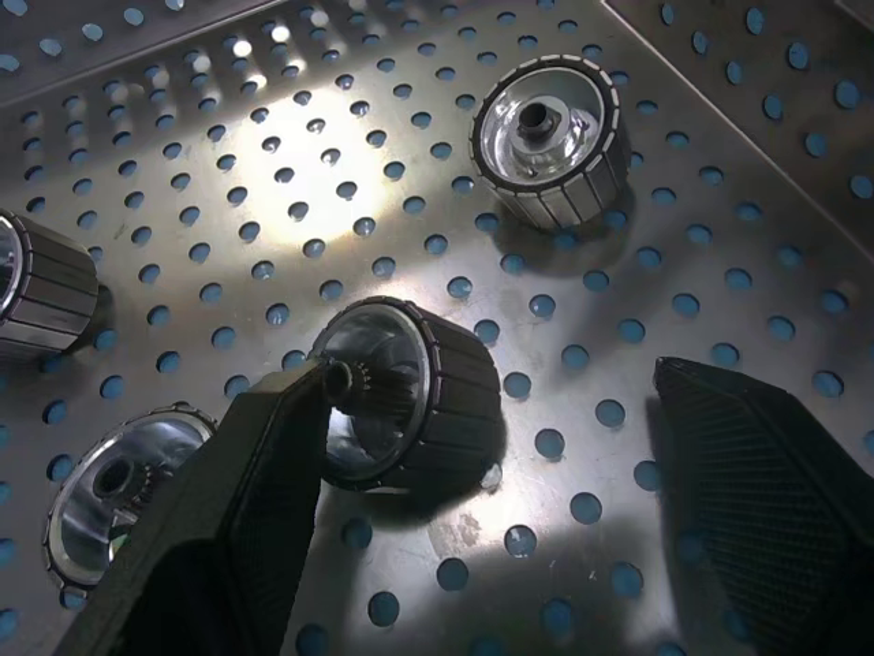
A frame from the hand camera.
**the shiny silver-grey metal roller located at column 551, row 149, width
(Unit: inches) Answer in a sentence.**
The width across the shiny silver-grey metal roller located at column 551, row 149 works out to 1.2in.

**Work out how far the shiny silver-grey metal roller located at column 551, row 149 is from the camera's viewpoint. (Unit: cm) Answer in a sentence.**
From where the picture was taken, the shiny silver-grey metal roller located at column 551, row 149 is about 11.7cm away.

